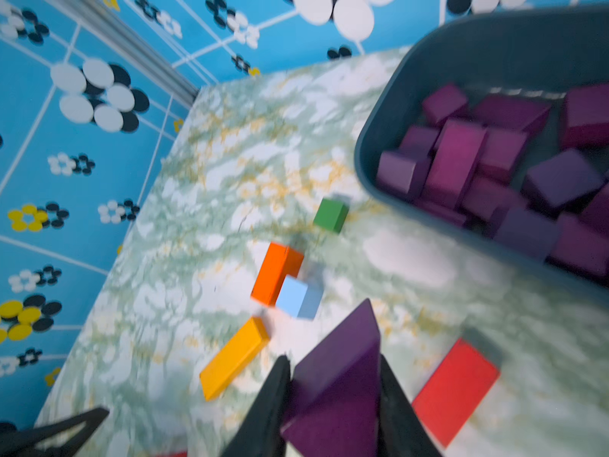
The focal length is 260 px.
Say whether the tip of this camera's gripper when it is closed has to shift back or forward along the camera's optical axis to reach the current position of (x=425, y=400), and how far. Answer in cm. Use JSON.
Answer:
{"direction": "forward", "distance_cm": 7.7}

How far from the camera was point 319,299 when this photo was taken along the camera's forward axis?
0.255 meters

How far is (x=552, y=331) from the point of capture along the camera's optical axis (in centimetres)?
15.9

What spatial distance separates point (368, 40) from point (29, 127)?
1.912 ft

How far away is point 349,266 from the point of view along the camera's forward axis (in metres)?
0.252

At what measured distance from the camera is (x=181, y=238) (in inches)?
17.03

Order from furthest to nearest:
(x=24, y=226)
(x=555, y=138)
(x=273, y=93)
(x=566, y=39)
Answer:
(x=24, y=226) > (x=273, y=93) > (x=555, y=138) > (x=566, y=39)

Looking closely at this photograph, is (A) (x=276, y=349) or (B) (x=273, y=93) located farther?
(B) (x=273, y=93)

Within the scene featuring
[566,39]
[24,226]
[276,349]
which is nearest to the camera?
[566,39]

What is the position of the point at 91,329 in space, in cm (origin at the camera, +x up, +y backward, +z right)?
(-17.0, -49.3, -38.2)

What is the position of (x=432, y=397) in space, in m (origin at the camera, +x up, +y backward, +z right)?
(-0.108, -0.171, 0.089)

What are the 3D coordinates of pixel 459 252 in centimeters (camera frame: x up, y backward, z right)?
(-1.8, -20.3, 12.8)

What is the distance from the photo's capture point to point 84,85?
0.514 meters

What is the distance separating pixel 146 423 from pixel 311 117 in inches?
16.74

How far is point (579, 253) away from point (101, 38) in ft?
2.506

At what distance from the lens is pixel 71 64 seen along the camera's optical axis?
496mm

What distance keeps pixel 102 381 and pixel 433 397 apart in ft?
1.580

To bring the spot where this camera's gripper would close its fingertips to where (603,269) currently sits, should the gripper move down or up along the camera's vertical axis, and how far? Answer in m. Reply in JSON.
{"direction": "up", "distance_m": 0.027}

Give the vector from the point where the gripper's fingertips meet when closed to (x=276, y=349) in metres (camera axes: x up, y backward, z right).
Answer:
(-0.065, -0.168, -0.034)

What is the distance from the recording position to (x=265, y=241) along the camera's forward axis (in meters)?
0.321

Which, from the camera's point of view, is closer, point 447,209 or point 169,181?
point 447,209

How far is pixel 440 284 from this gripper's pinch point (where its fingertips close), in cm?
15.0

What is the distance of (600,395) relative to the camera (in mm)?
140

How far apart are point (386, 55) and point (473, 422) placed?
1.187ft

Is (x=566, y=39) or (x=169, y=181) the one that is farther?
(x=169, y=181)

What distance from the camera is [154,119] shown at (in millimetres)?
609

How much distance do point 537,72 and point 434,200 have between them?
4.88 inches
